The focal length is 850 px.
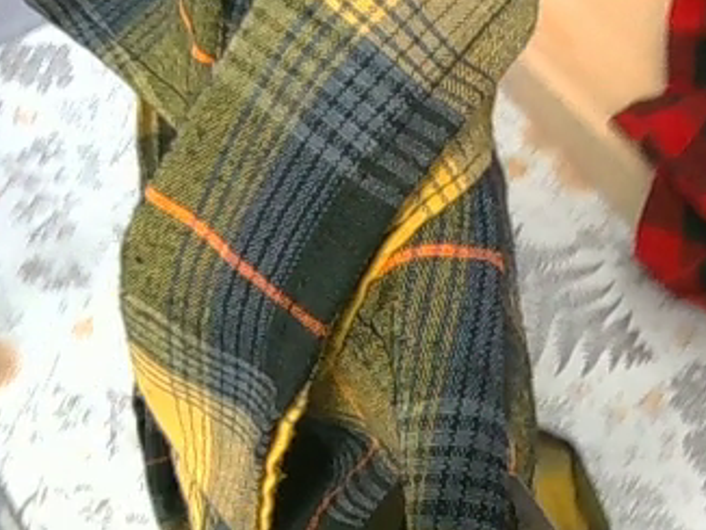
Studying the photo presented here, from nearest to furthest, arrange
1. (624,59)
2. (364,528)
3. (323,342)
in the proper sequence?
(364,528), (323,342), (624,59)

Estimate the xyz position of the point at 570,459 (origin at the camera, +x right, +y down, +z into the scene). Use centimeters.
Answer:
(14.2, 12.7, 53.3)

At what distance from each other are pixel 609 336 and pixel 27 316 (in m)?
0.411

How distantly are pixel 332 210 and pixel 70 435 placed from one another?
50.9 cm

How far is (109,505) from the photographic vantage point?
556 millimetres

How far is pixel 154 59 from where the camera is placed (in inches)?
8.49

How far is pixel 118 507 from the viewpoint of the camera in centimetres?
55.5

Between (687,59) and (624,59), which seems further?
(624,59)

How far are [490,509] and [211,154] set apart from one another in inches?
2.56

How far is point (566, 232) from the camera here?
622 millimetres

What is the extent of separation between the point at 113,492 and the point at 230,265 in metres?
0.475

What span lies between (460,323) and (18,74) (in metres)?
0.697

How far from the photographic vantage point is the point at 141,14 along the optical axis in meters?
0.220

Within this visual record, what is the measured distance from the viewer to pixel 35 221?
2.190ft

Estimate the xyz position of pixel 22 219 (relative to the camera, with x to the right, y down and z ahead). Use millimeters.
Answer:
(-241, -31, 669)

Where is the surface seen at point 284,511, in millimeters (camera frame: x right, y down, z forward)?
(-12, 45, 155)

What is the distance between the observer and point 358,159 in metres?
0.123

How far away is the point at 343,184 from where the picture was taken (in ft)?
0.406

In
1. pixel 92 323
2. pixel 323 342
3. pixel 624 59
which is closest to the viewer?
pixel 323 342

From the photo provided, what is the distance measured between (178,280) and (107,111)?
0.611 metres

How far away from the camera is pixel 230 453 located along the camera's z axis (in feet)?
0.481

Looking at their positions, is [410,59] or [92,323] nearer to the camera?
[410,59]

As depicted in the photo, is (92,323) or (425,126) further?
(92,323)
